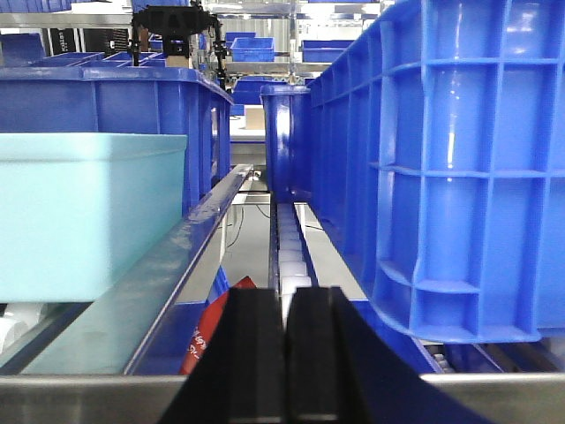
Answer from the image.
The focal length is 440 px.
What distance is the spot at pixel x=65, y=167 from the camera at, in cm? 24.8
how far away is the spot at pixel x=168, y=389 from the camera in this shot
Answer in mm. 183
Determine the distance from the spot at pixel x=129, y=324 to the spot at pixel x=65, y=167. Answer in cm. 9.5
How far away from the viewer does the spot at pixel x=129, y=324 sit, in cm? 23.3
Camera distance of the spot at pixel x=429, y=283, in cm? 21.8
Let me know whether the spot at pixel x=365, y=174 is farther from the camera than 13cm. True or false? True
